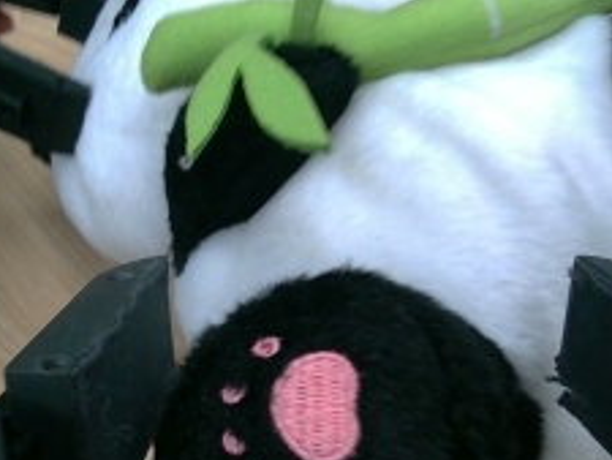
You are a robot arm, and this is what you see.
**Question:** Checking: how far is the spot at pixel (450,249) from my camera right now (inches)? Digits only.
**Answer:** 4.4

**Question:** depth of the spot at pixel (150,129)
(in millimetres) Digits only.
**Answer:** 165

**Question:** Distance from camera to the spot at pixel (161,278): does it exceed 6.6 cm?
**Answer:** Yes.

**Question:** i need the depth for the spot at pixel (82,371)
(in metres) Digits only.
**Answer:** 0.066

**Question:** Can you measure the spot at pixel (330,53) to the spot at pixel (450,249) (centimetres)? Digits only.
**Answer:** 4.8

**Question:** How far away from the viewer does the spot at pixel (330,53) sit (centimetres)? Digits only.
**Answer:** 12.5

